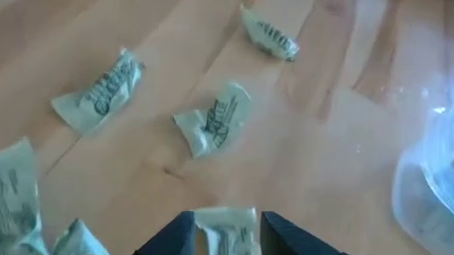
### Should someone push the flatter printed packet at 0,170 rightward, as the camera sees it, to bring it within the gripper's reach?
Yes

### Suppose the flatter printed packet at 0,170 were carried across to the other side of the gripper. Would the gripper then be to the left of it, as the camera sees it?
Yes

